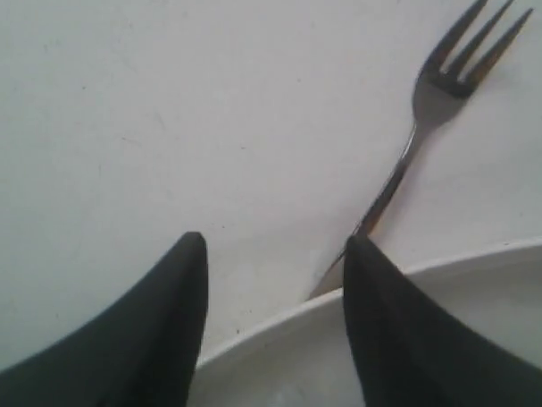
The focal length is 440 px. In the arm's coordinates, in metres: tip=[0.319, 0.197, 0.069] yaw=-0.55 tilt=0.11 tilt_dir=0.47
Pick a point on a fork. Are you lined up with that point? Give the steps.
Fork: at (410, 148)
Where the gripper would land: (269, 213)
Error right in the image ≈ 0.055 m
Error up in the image ≈ 0.028 m
Image right, in the arm's axes = (cos(yaw), sin(yaw)) = (cos(-0.55), sin(-0.55)) = (0.853, -0.523)
Image up, in the arm's axes = (-sin(yaw), cos(yaw)) = (0.523, 0.853)
Move = error right · image right + error up · image up = 0.055 · (0.853, -0.523) + 0.028 · (0.523, 0.853) = (0.062, -0.005) m
New position = tip + move = (0.319, 0.197) + (0.062, -0.005) = (0.381, 0.192) m
Distance to move = √(0.062² + (-0.005)²) = 0.062 m
Lined up (within 0.02 m)? 0.062 ≥ 0.02, so no
